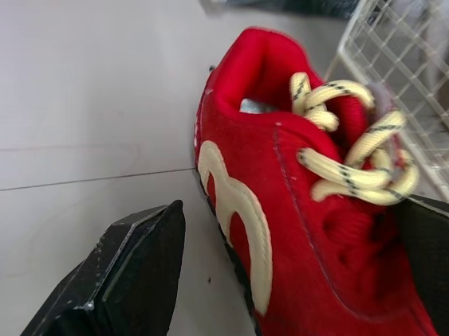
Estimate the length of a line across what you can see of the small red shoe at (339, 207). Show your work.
Actual size ≈ 6.3 cm
Opposite edges: (223, 233), (409, 193)
Apparent size = √((409 − 223)² + (233 − 193)²) = 190 px
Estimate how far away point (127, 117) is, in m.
0.146
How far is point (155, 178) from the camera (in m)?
0.132
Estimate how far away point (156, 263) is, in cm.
7.3
